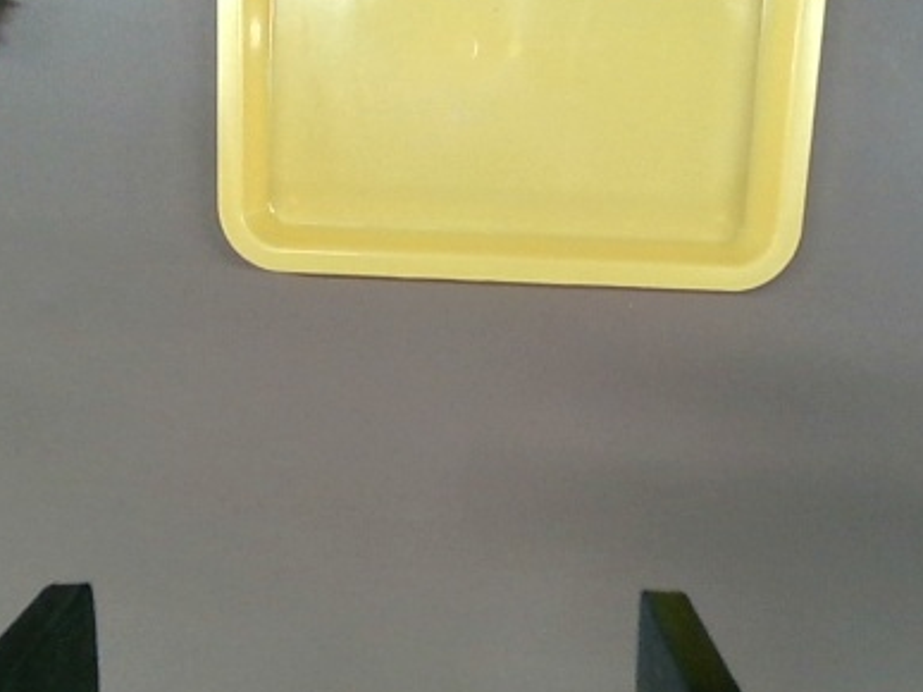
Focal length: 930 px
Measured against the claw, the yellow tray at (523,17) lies right.
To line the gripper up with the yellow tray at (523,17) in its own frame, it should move 6.4 centimeters to the right and 16.3 centimeters up.
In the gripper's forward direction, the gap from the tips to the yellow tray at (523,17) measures 39.0 centimeters.
